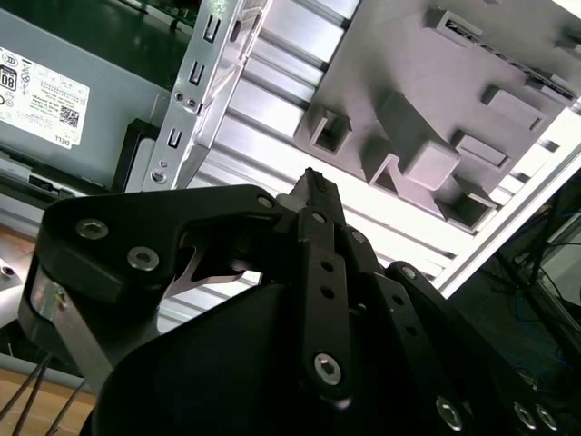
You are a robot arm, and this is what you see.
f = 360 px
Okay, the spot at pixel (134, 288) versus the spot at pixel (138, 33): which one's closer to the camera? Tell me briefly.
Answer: It looks like the spot at pixel (134, 288) is nearer.
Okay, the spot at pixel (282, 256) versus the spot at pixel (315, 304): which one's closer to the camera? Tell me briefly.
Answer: It looks like the spot at pixel (315, 304) is nearer.
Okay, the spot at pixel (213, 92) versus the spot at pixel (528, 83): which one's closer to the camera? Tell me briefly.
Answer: It looks like the spot at pixel (213, 92) is nearer.
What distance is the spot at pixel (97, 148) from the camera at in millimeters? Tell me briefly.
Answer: I'd say 213 millimetres.
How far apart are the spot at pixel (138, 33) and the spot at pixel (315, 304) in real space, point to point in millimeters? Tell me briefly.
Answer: 317 millimetres
